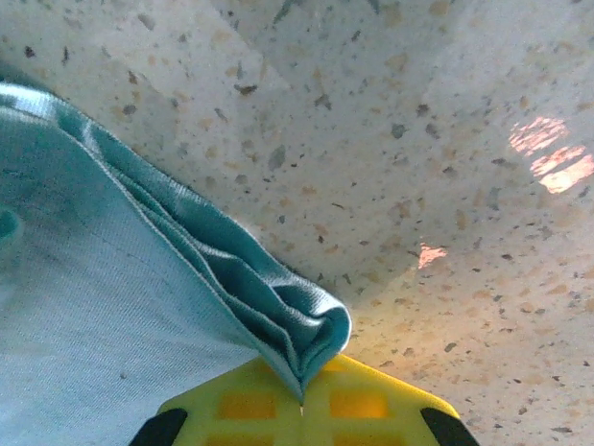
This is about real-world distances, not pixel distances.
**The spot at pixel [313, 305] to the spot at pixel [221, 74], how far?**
0.048 metres

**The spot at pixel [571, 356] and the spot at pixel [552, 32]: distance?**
0.069 metres

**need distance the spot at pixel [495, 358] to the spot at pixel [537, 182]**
0.044 metres

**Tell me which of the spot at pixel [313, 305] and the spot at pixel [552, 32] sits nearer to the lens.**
The spot at pixel [552, 32]

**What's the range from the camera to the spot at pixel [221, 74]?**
0.059 metres

